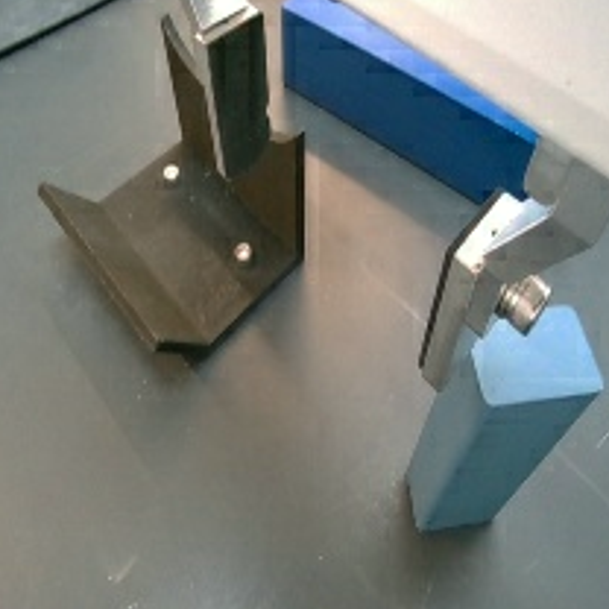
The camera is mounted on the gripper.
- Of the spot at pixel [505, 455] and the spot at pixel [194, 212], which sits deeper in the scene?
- The spot at pixel [194, 212], I'd say.
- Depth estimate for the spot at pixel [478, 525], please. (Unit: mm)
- Estimated at 220 millimetres.
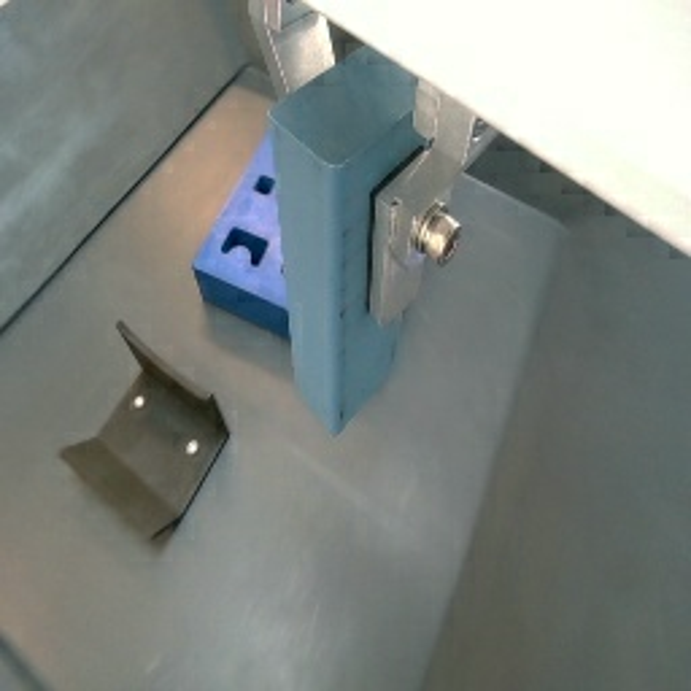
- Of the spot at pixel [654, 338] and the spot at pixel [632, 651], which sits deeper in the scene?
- The spot at pixel [654, 338], I'd say.
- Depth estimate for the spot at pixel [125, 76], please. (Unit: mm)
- Estimated at 588 millimetres.
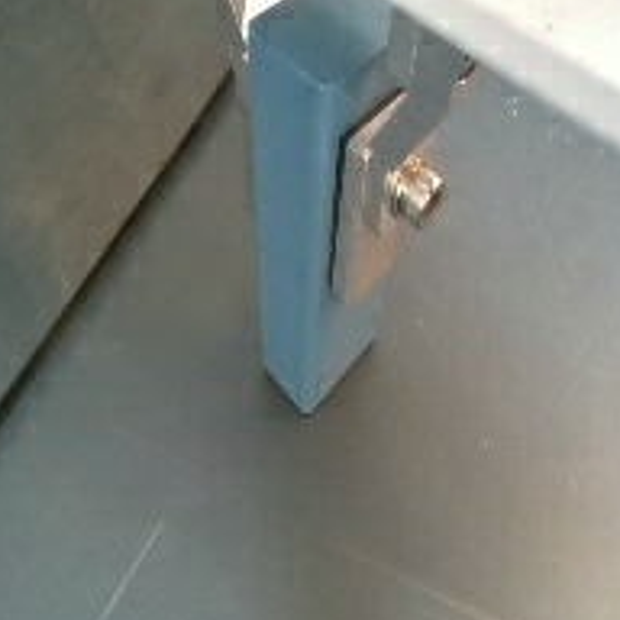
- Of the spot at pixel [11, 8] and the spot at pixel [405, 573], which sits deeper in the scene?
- The spot at pixel [11, 8], I'd say.
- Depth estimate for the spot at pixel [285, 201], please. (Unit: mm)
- Estimated at 140 millimetres.
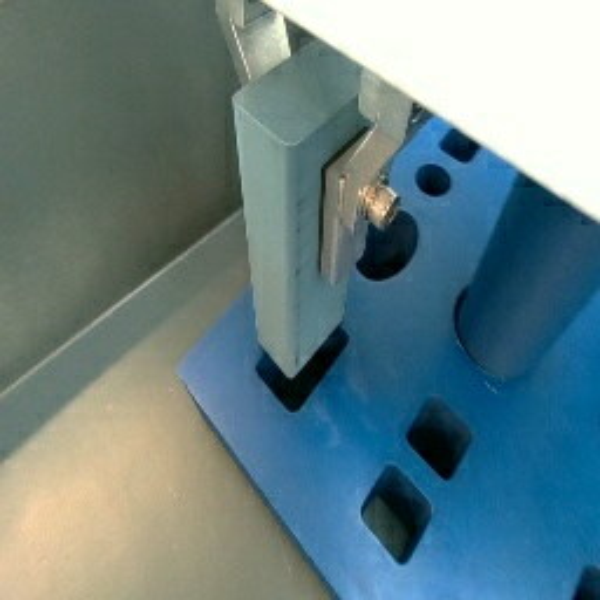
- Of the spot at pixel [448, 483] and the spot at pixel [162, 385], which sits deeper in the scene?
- The spot at pixel [162, 385], I'd say.
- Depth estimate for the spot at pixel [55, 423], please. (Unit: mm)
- Estimated at 230 millimetres.
